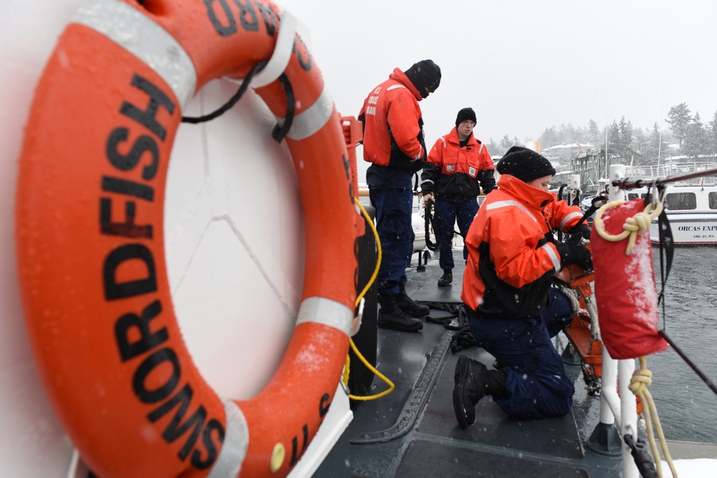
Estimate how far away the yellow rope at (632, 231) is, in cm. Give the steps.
Endpoints: (662, 204), (625, 253)
Actual size ≈ 17.7 cm
Size in pixels = √((662 − 625)² + (253 − 204)²) = 61 px
Focal length ≈ 460 px
Distance = focal length × actual size ÷ size in pixels = 460 × 17.7 ÷ 61 = 133.5 cm
